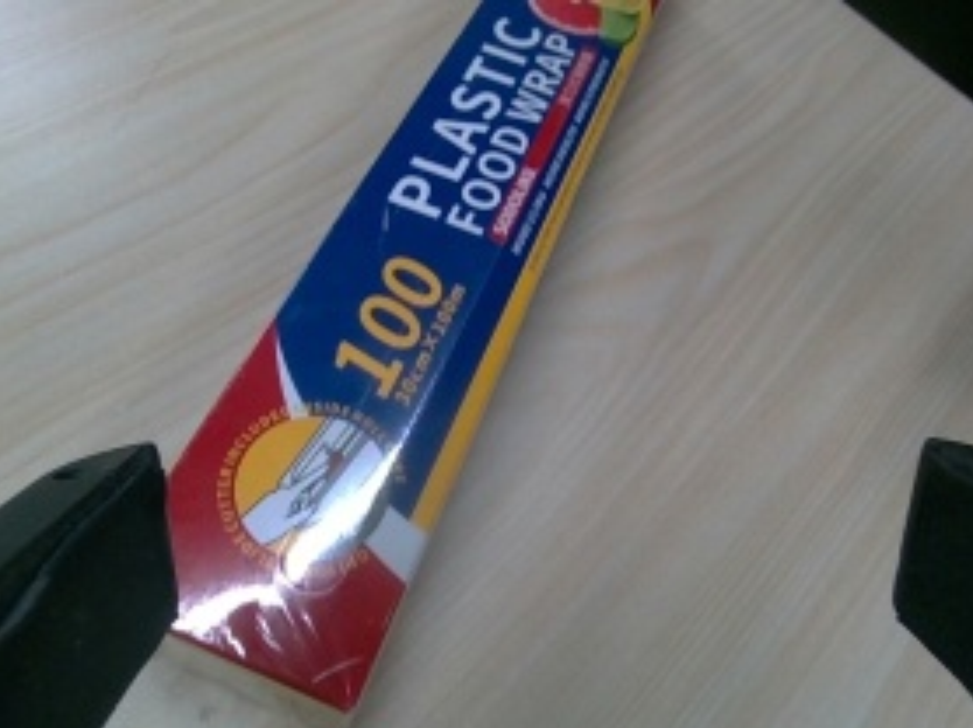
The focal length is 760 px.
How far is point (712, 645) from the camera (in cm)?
20.7
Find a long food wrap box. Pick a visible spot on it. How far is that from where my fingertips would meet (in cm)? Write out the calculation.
Where the fingertips would meet: pixel (527, 463), depth ≈ 11.2 cm
Long food wrap box: pixel (316, 470), depth ≈ 15.1 cm
Forward = object depth - fingertip depth = 15.1 - 11.2 = 3.9 cm
Right of the fingertips ≈ -3.8 cm
Down from the fingertips ≈ 0.4 cm
Distance = √(forward² + right² + down²) = √(3.9² + (-3.8)² + 0.4²) = 5.5 cm
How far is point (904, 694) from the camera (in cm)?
21.3
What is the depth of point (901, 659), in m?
0.218
